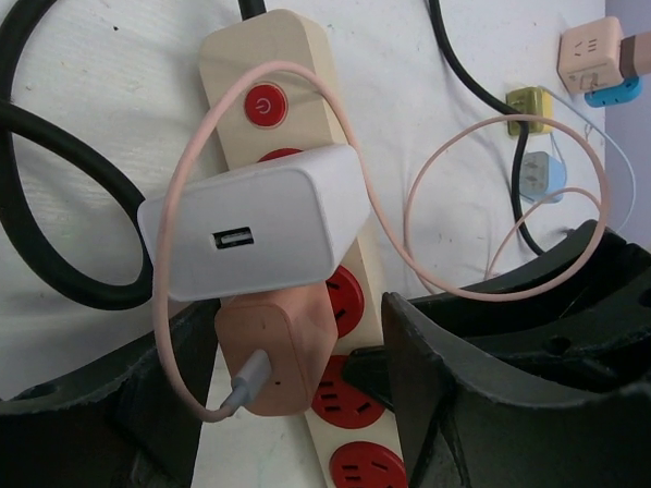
Prompt: Suppose the cream power strip near [281, 118] and the white charger near [243, 209] were aligned directly in front of the lens, one behind the other. Which would hide the other, the cream power strip near [281, 118] or the white charger near [243, 209]?
Response: The white charger

Prompt: If you packed items into a bag while scanning the picture left to right, would the white charger near [243, 209] go in after the yellow plug near [530, 100]?
Response: No

Prompt: A point further along the ray from the yellow plug near [530, 100] past the cream power strip near [281, 118] lies on which side of the cream power strip near [281, 118], left or right?
Response: Left

Prompt: In a depth map from this camera where larger values mean farther, would the white charger near [243, 209] have a smaller value than the cream power strip near [281, 118]?
Response: Yes

